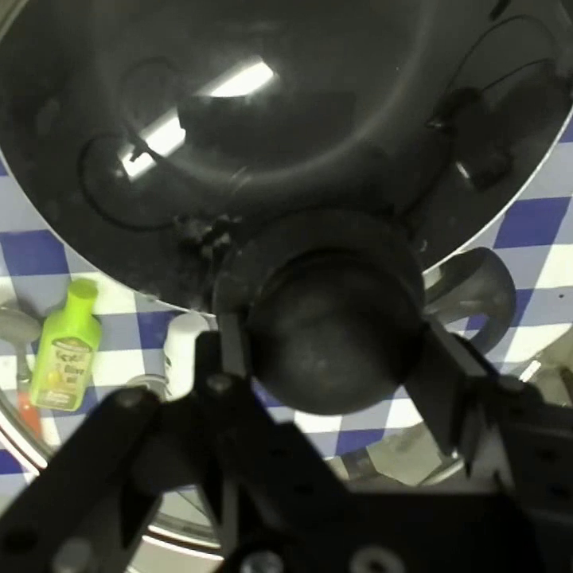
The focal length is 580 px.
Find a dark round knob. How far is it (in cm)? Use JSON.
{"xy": [334, 317], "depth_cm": 14.7}
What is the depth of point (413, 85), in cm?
18.5
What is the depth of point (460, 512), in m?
0.09
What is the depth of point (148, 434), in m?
0.11
